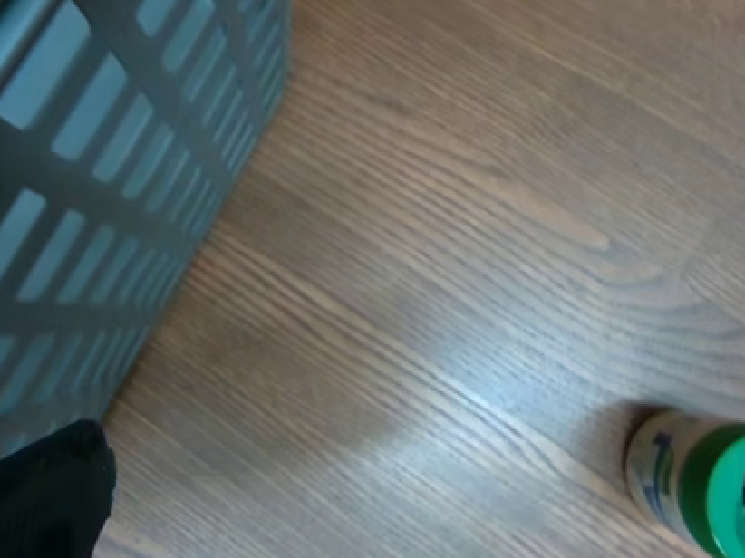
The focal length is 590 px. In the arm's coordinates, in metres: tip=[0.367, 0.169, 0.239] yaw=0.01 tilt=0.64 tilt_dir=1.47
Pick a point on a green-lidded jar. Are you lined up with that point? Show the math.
Green-lidded jar: at (696, 486)
Going straight down, the gripper lands at: (361, 384)
Offset right in the picture: about 0.148 m
Offset up in the picture: about -0.040 m
Picture right, in the arm's axes = (cos(yaw), sin(yaw)) = (cos(0.01), sin(0.01)) = (1.000, 0.010)
Picture up, in the arm's axes = (-sin(yaw), cos(yaw)) = (-0.010, 1.000)
Move = offset right * picture right + offset up * picture up = 0.148 * (1.000, 0.010) + (-0.040) * (-0.010, 1.000) = (0.148, -0.039) m
Goal = tip + move = (0.367, 0.169) + (0.148, -0.039) = (0.515, 0.130) m
Length of the move = sqrt(0.148^2 + (-0.039)^2) = 0.153 m
Lined up (within 0.02 m)? 0.153 >= 0.02, so no
